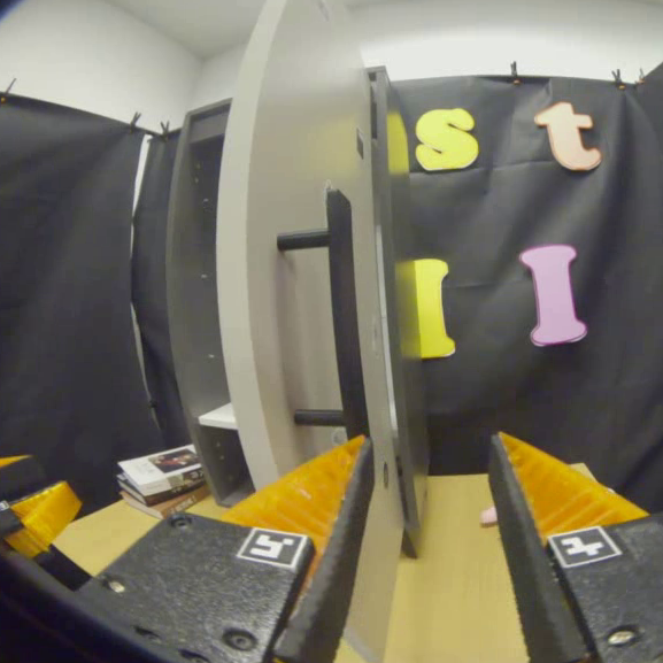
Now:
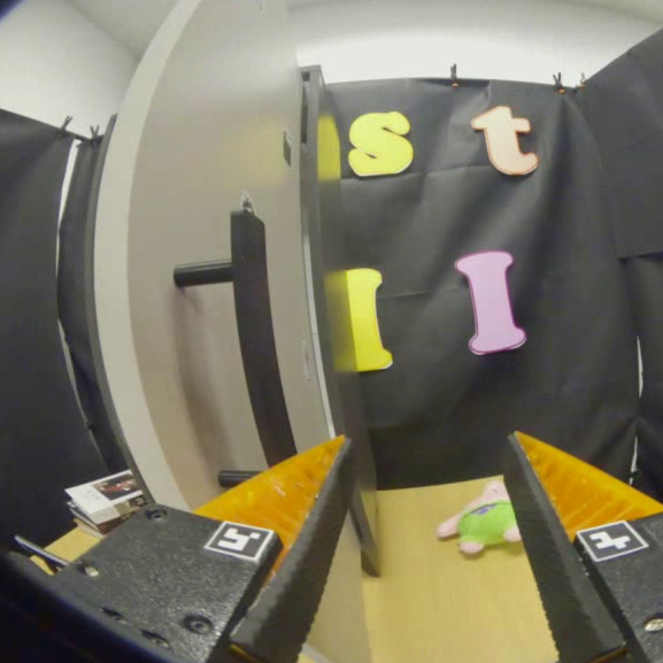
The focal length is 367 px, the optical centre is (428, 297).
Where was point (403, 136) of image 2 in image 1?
[468, 132]
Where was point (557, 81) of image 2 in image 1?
[617, 77]
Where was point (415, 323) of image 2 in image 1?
[479, 313]
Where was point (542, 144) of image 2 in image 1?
[605, 139]
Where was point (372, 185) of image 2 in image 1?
[439, 179]
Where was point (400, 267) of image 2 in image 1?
[466, 258]
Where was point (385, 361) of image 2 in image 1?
[448, 349]
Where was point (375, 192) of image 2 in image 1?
[442, 186]
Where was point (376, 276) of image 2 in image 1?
[442, 266]
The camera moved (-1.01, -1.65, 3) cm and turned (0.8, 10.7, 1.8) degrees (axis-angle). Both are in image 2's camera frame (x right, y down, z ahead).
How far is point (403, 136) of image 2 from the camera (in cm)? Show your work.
Match in image 1: (468, 132)
Lens distortion: too large to triangulate
Depth ≈ 104.3 cm
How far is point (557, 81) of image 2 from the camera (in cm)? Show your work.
Match in image 1: (617, 77)
Lens distortion: too large to triangulate
Depth ≈ 103.4 cm
